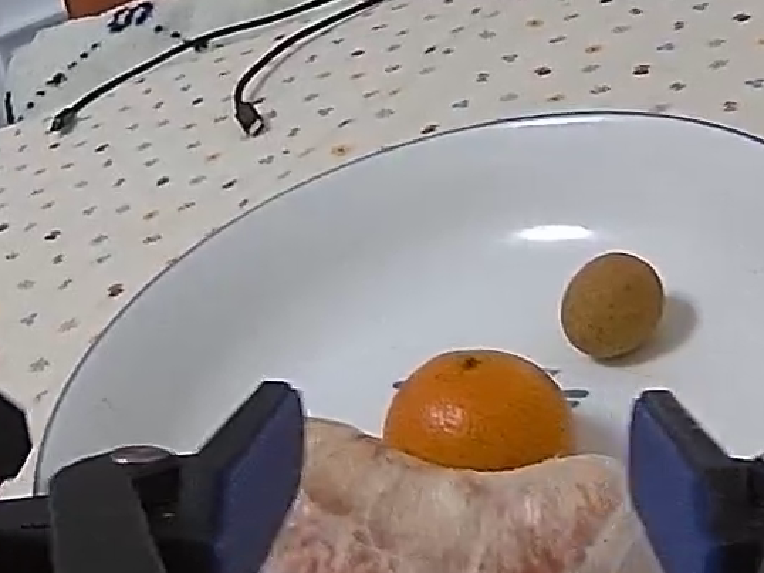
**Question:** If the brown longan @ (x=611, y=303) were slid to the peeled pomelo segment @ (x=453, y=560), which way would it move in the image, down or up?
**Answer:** Down

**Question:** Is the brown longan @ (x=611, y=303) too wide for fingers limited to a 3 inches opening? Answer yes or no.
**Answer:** No

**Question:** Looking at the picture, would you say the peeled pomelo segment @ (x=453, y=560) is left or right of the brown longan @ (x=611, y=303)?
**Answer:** Left

